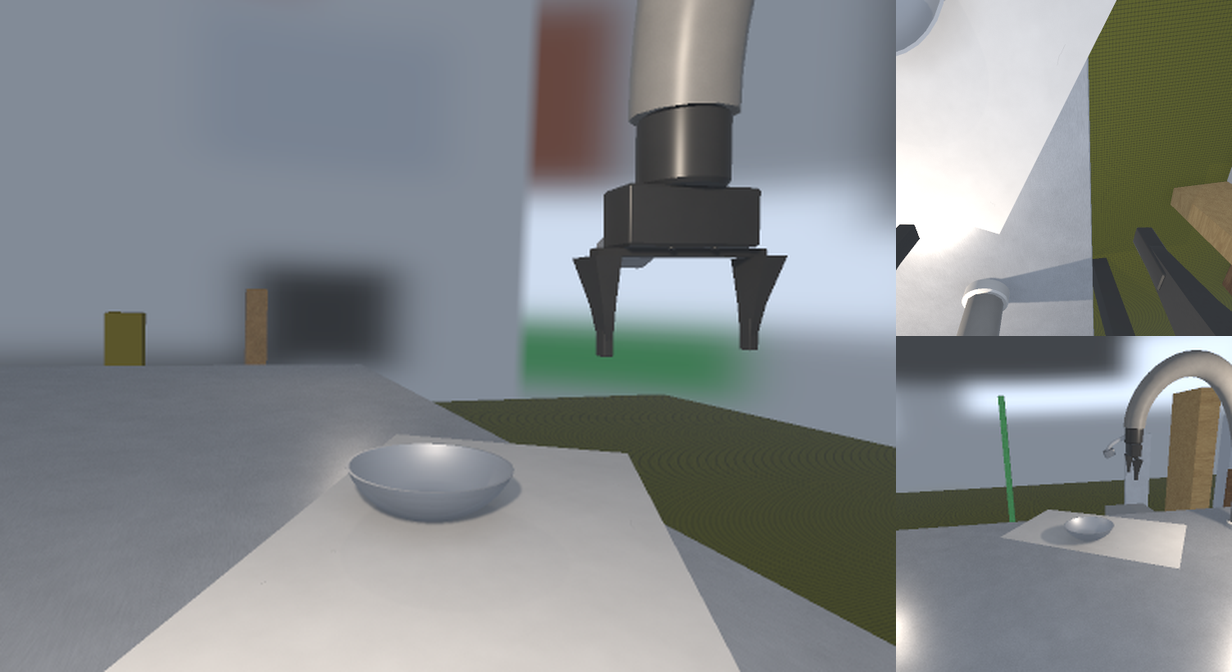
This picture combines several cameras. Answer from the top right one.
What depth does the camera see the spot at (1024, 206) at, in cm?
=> 29.2 centimetres.
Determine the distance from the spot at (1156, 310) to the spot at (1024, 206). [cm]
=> 246.4 centimetres.
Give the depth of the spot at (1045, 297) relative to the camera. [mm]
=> 415 millimetres.
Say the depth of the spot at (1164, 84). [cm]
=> 98.0 centimetres.
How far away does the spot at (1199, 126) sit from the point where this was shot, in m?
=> 1.129 metres.
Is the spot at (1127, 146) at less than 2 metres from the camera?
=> Yep.
